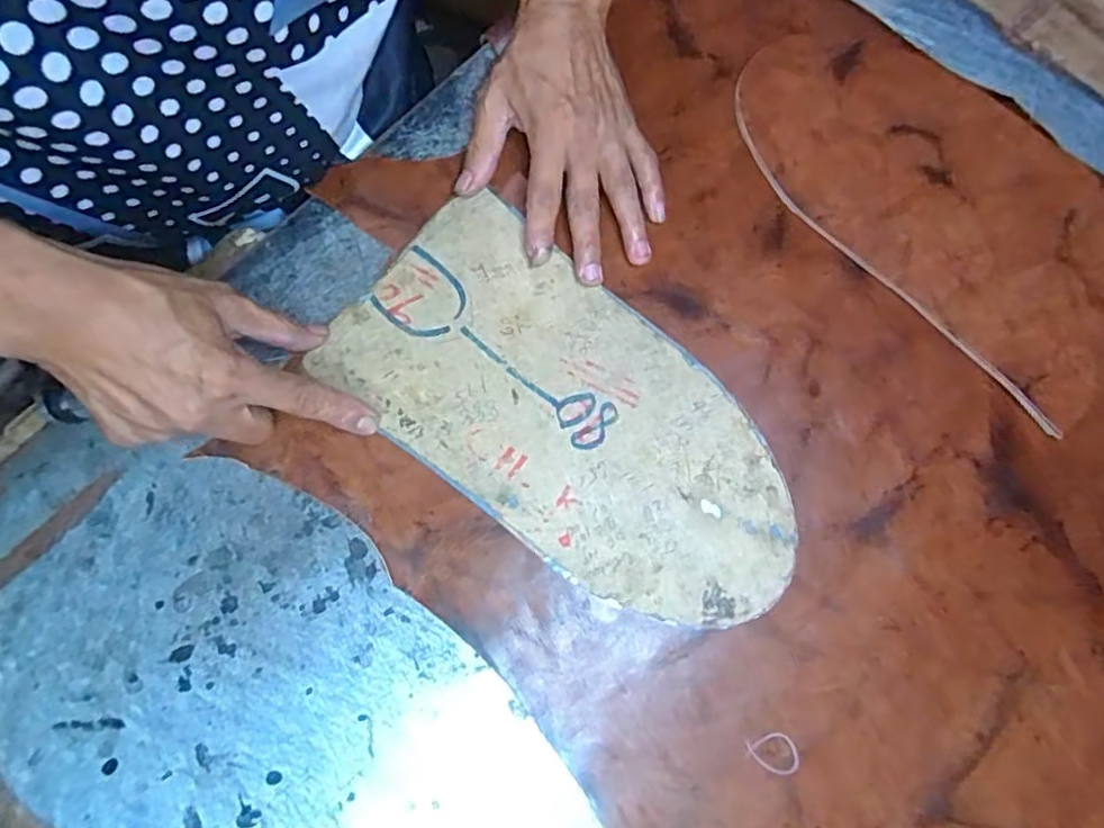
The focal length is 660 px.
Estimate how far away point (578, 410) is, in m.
0.396
